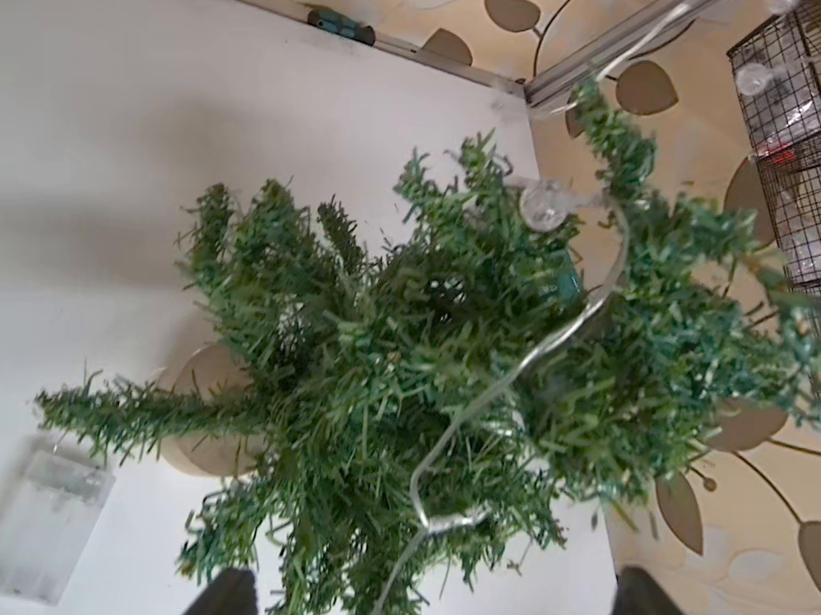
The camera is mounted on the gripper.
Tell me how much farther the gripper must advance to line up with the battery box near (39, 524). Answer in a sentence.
In the pointing direction, the distance still to close between the jaws and the battery box near (39, 524) is 0.193 m.
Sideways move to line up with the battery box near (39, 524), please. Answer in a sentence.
The lateral shift required before the jaws line up with the battery box near (39, 524) is 0.260 m left.
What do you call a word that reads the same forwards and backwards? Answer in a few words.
A palindrome
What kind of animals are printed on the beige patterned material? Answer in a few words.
No animals; it has leaf shapes.
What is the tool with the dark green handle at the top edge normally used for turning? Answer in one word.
Screws
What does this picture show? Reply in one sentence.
A small artificial evergreen tree with a clear string of lights stands on a white surface, with leaf-patterned material and a black wire mesh object beside it.
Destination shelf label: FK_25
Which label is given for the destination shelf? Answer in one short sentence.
The destination shelf label is FK_25.
